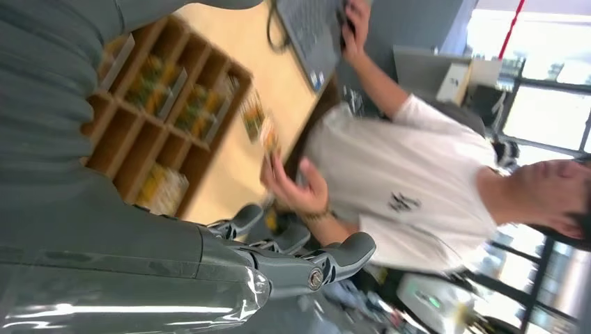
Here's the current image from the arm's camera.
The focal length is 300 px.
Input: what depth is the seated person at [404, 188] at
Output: About 59.9 cm.
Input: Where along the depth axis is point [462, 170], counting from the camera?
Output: About 58.7 cm.
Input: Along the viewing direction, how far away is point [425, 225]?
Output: About 58.2 cm.
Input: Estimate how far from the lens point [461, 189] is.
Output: About 57.9 cm.
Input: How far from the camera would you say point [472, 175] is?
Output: About 58.2 cm.
